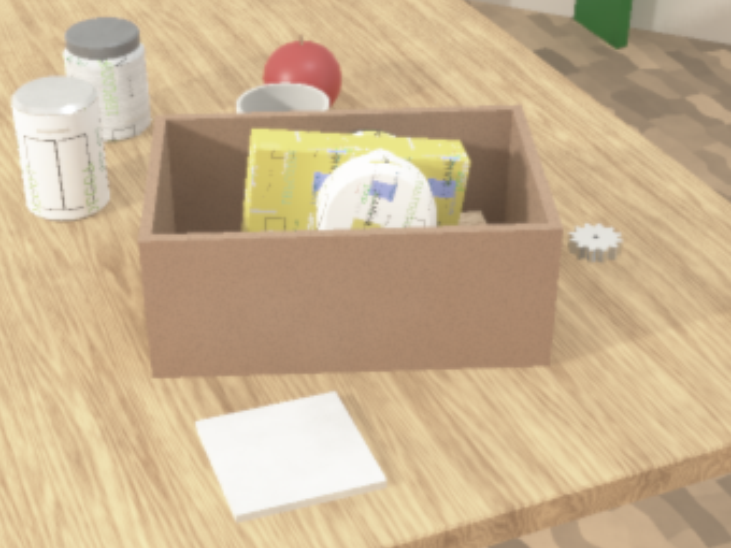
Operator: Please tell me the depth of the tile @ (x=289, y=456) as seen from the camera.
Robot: 97.8 cm
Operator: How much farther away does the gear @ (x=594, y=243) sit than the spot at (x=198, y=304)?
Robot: 17.4 cm
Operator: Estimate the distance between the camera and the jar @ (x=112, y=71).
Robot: 134.5 cm
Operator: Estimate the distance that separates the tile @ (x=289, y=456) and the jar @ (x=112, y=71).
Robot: 51.8 cm
